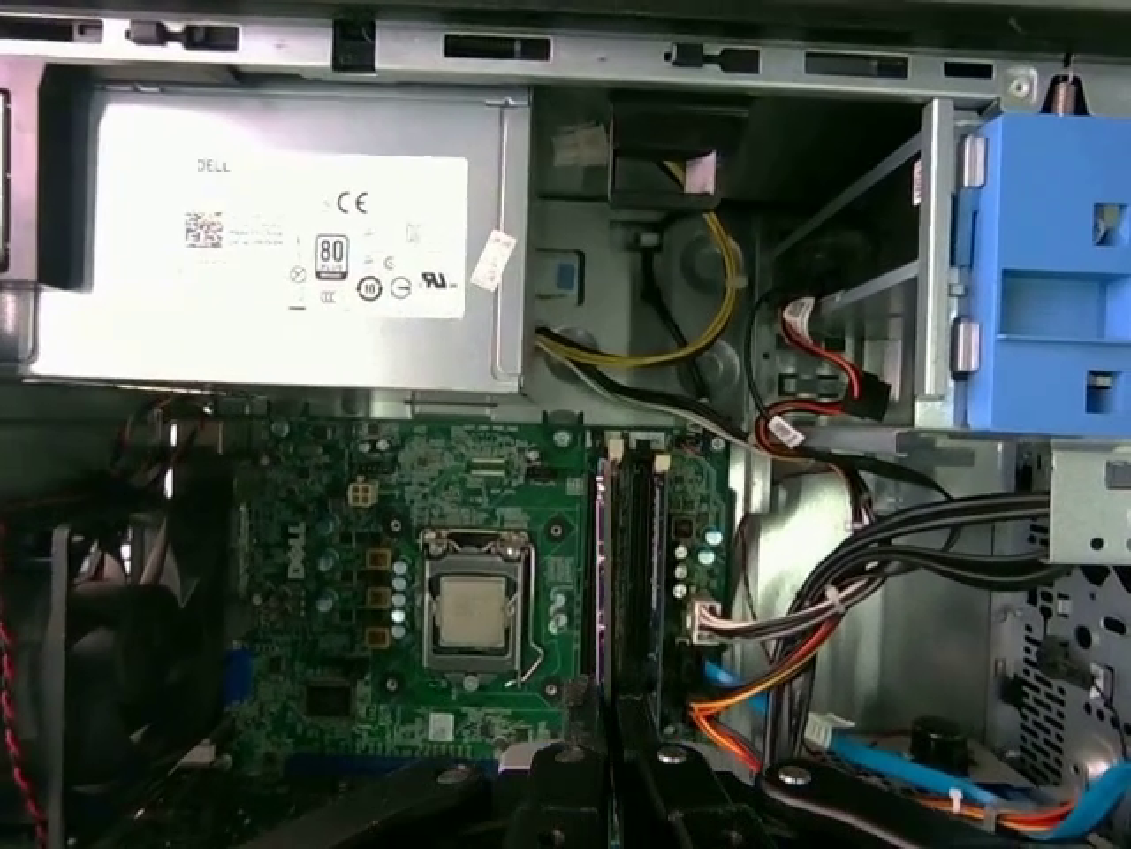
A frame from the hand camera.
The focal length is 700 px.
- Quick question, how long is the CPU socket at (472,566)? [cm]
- The estimate for the length of the CPU socket at (472,566) is 6.5 centimeters.
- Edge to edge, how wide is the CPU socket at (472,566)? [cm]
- A grasp on the CPU socket at (472,566) requires a jaw opening of about 4.5 centimeters.
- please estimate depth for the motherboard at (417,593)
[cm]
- The estimated depth of the motherboard at (417,593) from the camera is 32.5 centimeters.
